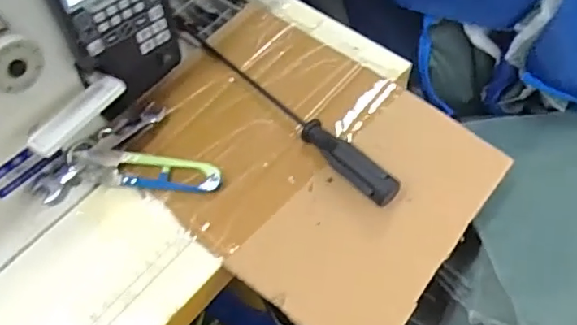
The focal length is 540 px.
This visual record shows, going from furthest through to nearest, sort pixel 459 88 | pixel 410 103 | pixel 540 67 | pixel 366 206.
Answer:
pixel 459 88 > pixel 540 67 > pixel 410 103 > pixel 366 206

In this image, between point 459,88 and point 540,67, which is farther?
point 459,88

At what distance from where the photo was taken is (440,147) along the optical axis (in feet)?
1.44

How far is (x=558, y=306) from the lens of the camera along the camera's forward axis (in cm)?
43.5

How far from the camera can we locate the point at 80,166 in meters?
0.43

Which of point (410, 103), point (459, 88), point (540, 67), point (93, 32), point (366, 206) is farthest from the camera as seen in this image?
point (459, 88)

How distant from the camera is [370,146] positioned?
17.10 inches

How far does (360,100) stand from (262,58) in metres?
0.10

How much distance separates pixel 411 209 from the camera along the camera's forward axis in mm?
411

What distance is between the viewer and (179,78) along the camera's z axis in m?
0.47

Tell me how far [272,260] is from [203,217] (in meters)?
0.06

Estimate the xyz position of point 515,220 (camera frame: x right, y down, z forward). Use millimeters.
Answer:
(198, 51, 475)

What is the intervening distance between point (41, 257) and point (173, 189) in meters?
0.11

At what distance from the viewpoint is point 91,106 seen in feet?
1.26

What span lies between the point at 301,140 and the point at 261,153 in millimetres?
34

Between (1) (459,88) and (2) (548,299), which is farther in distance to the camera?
(1) (459,88)

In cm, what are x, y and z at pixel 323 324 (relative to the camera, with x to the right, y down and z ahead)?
(2.4, 11.2, 37.5)

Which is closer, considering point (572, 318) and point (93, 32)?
point (93, 32)

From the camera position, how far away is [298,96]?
460mm

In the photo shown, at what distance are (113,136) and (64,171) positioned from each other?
0.153 feet

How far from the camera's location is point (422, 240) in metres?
0.40

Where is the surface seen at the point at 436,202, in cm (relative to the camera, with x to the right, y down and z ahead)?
(11.2, 3.1, 41.4)

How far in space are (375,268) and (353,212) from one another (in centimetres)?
4.5
